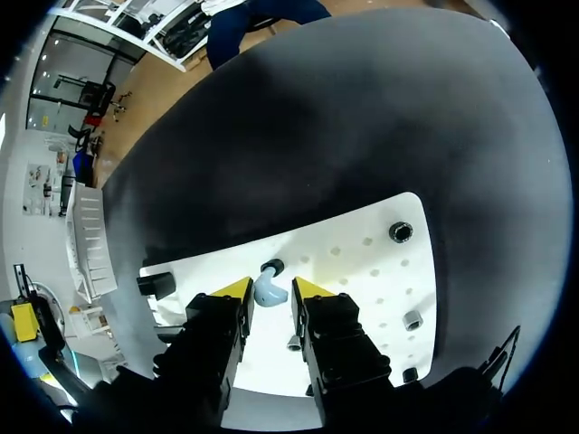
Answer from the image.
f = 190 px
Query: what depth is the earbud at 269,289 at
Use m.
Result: Close to 0.09 metres.
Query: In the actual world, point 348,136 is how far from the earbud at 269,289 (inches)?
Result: Just about 4 inches.
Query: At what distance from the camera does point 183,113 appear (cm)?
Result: Roughly 18 centimetres from the viewpoint.
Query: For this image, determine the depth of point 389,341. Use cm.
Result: That's 9 centimetres.
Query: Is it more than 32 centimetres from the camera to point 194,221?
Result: no
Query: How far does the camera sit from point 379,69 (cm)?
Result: I'd say 10 centimetres.
